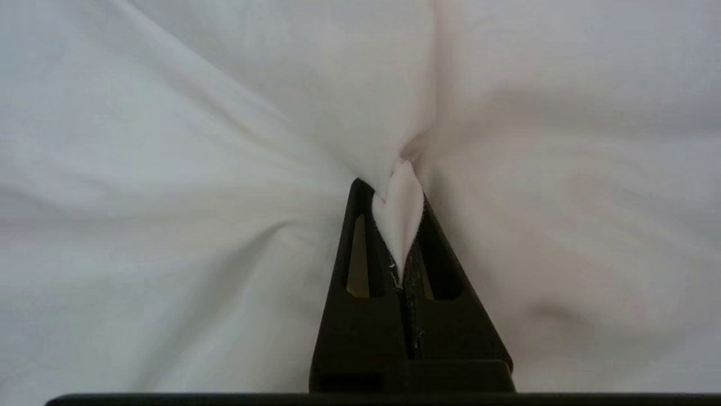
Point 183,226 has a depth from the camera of 16.7 centimetres.
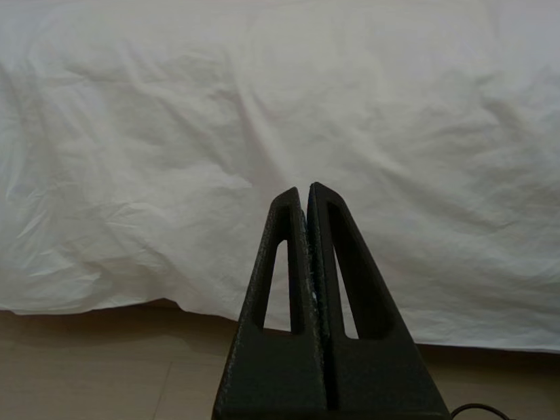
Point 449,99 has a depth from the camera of 53.2 centimetres.
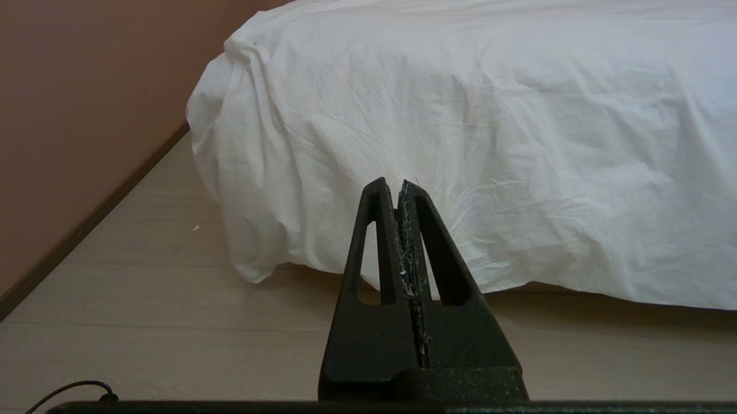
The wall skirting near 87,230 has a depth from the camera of 114.2 centimetres.
